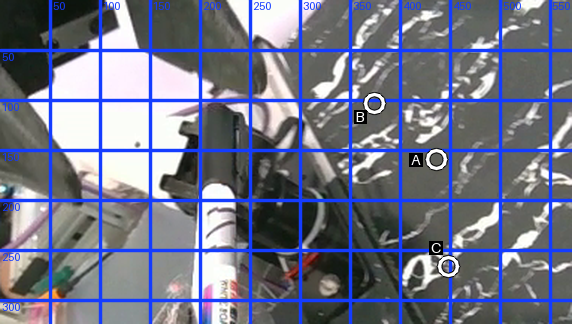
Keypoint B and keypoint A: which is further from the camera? Looking at keypoint B and keypoint A, the one further back is keypoint B.
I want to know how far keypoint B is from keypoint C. distance from keypoint B to keypoint C is roughly 0.191 m
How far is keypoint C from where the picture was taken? The estimated depth of keypoint C from the camera is 0.461 m.
